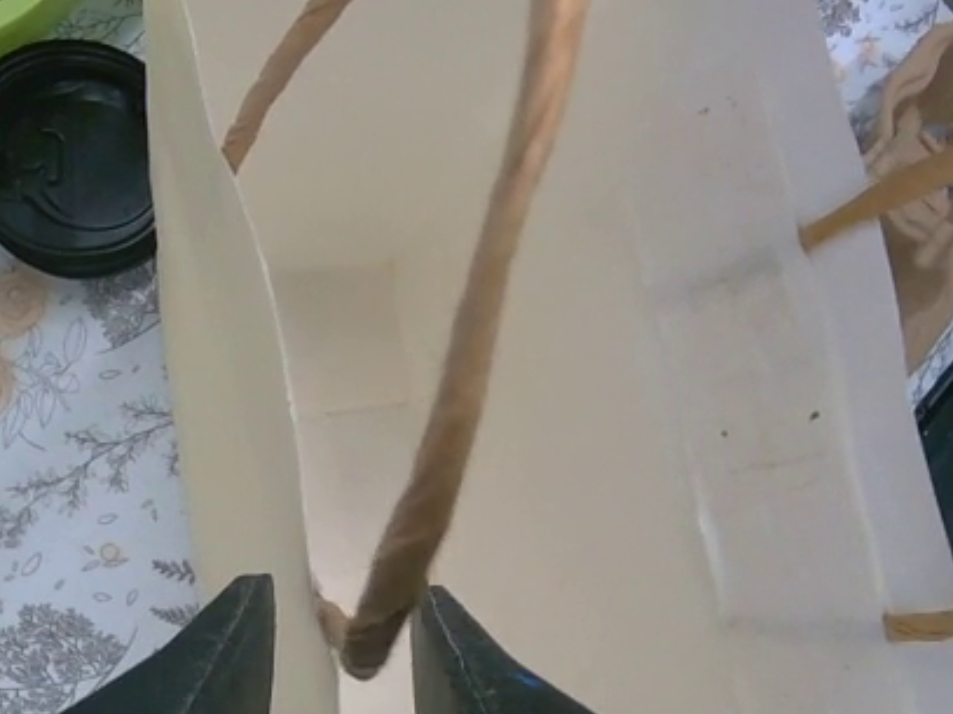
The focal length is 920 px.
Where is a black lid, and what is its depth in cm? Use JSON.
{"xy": [48, 129], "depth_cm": 37.4}
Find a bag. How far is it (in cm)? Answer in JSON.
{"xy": [673, 319], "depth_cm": 23.4}
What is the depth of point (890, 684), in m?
0.20
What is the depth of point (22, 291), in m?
0.39
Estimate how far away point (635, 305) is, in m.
0.24
